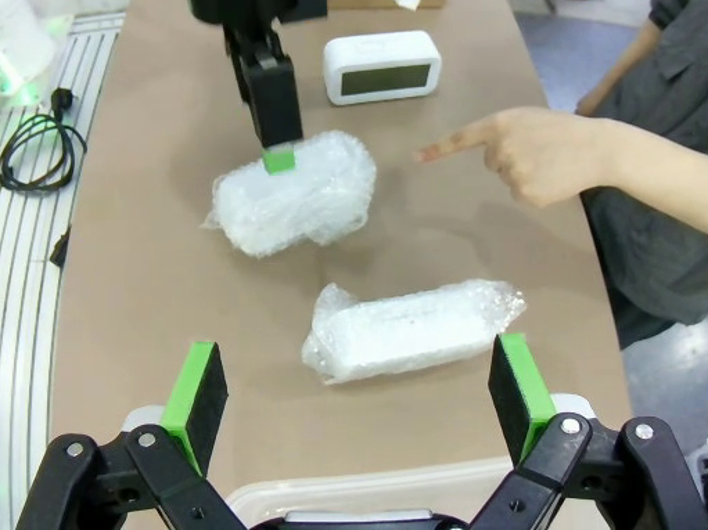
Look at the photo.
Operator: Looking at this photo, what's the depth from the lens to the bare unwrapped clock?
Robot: The bare unwrapped clock sits about 568 millimetres away.
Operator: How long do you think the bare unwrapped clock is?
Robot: That's around 141 millimetres.
